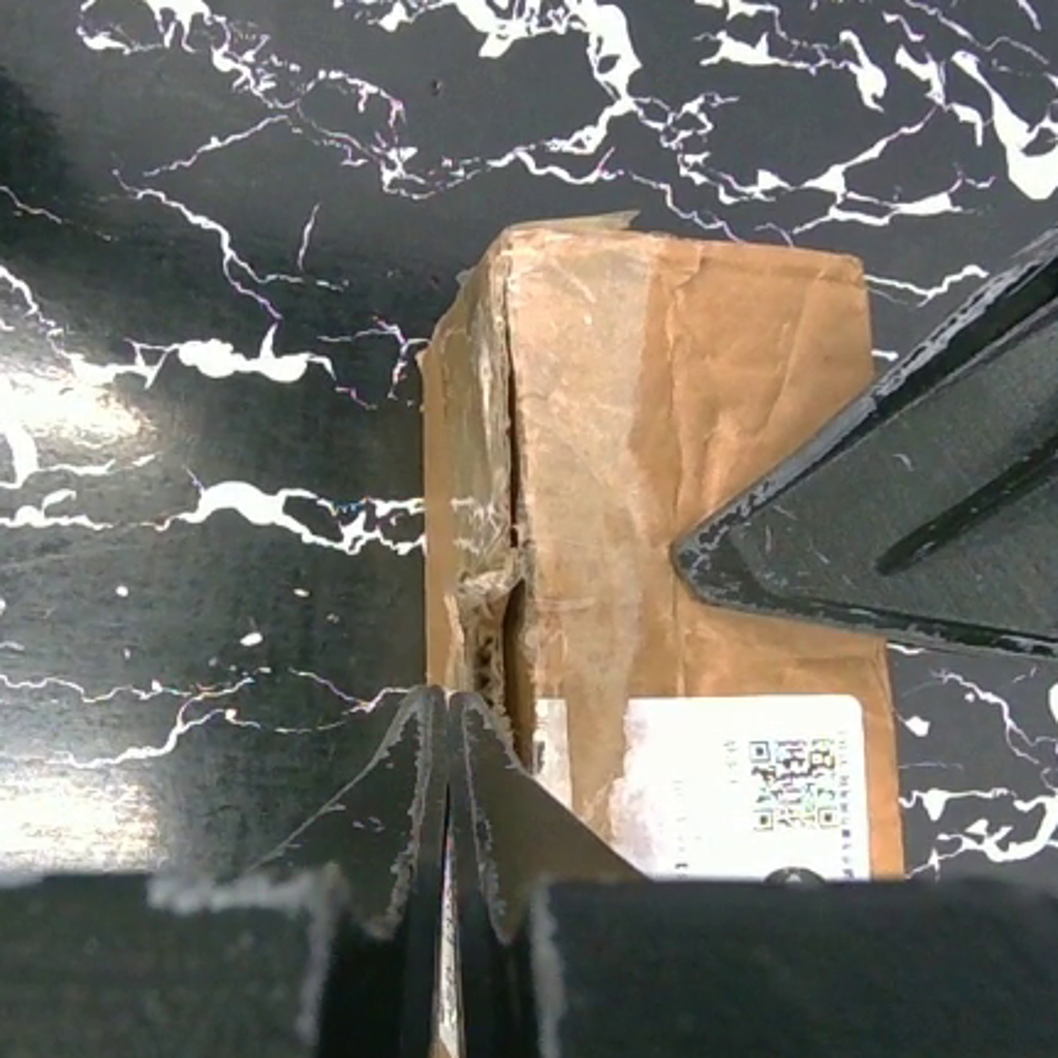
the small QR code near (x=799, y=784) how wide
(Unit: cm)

1.6 cm

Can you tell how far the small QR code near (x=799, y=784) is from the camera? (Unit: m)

0.170 m

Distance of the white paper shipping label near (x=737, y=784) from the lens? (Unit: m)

0.169 m

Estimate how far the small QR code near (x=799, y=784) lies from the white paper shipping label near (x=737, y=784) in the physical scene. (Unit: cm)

1.1 cm

